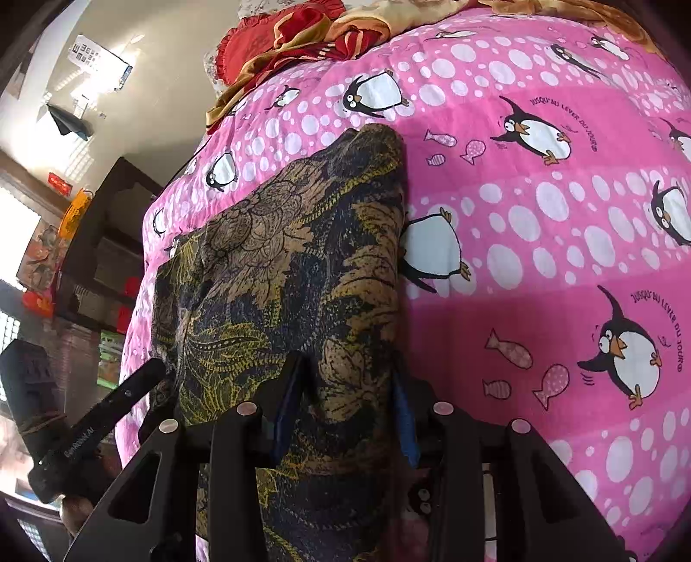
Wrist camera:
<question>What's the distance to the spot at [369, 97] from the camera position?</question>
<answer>17.7 centimeters.</answer>
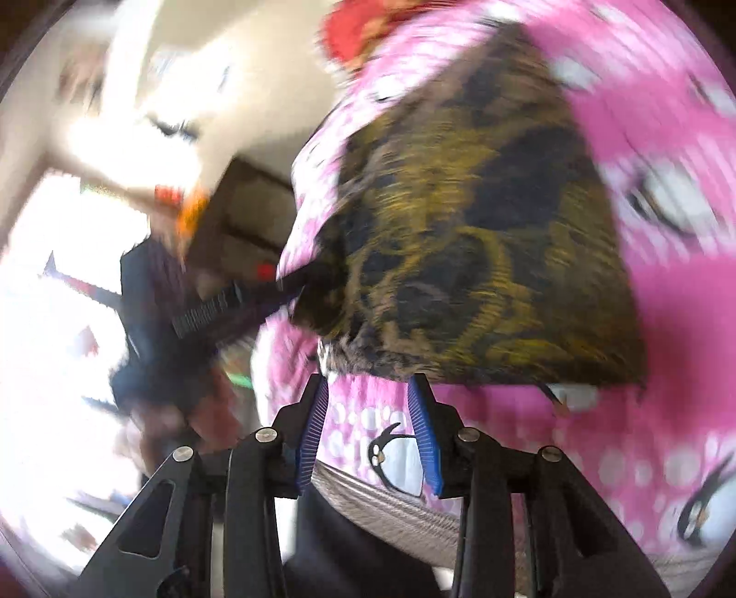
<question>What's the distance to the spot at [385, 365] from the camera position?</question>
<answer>19.3 centimeters.</answer>
